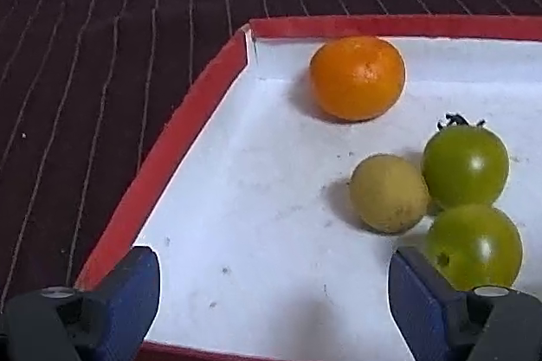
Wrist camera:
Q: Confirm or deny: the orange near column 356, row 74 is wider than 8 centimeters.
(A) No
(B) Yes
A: (A) No
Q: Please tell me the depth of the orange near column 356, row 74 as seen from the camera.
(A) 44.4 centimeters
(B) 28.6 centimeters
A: (B) 28.6 centimeters
